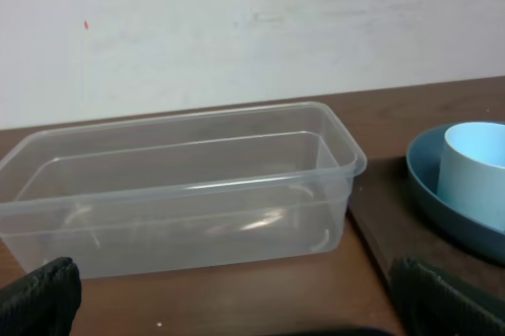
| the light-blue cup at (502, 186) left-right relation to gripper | right |
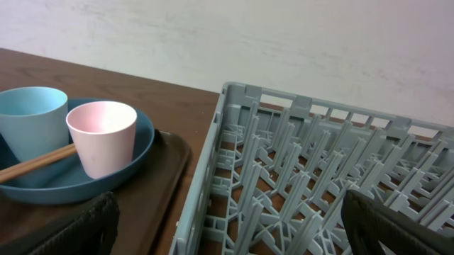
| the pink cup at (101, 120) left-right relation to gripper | left |
